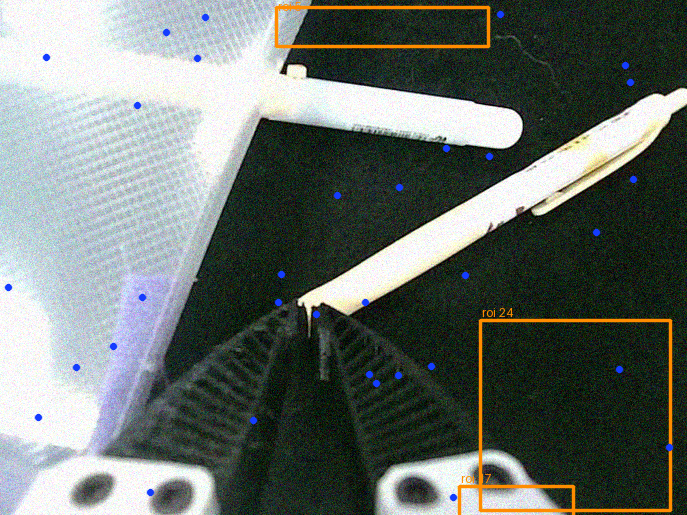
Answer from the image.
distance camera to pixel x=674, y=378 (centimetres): 15.9
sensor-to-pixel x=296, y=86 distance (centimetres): 14.7
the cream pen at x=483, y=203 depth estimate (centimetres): 14.7
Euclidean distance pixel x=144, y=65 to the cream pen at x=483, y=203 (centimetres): 11.0
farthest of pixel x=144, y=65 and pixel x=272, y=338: pixel x=144, y=65
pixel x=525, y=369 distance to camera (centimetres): 15.6
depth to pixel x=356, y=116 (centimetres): 14.9
